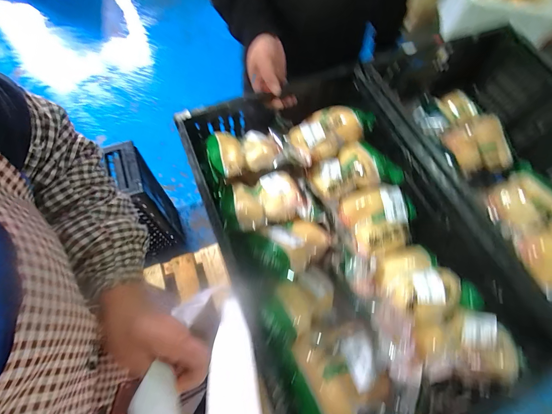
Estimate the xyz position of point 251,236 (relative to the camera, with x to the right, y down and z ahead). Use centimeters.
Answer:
(-4.4, 5.1, 49.1)

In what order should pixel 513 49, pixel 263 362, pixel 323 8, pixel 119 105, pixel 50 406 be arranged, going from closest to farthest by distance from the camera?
1. pixel 50 406
2. pixel 263 362
3. pixel 513 49
4. pixel 323 8
5. pixel 119 105

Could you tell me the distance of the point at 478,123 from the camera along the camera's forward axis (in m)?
0.719

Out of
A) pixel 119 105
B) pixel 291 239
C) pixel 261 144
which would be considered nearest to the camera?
pixel 291 239

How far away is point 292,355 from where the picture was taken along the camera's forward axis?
415mm

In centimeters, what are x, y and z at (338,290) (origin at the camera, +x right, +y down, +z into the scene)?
(11.2, 15.1, 51.5)

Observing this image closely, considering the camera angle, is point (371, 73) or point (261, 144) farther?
point (371, 73)

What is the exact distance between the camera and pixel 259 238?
48.9cm

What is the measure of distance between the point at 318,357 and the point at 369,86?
502 millimetres

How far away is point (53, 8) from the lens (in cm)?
199.0

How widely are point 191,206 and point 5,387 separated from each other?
4.453 feet

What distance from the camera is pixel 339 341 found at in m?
0.434

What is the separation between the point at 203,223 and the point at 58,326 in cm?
125.0

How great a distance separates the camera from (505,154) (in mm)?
710

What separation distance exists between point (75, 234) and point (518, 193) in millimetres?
881

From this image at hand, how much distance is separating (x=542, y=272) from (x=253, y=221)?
57.9cm

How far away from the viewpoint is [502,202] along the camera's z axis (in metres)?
0.692

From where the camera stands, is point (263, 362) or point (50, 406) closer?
point (50, 406)

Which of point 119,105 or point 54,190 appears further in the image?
point 119,105

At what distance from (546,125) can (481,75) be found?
0.187m

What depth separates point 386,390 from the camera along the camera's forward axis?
412 mm

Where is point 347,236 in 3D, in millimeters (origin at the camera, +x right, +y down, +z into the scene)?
(127, 53, 510)

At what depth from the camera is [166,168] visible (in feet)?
5.140
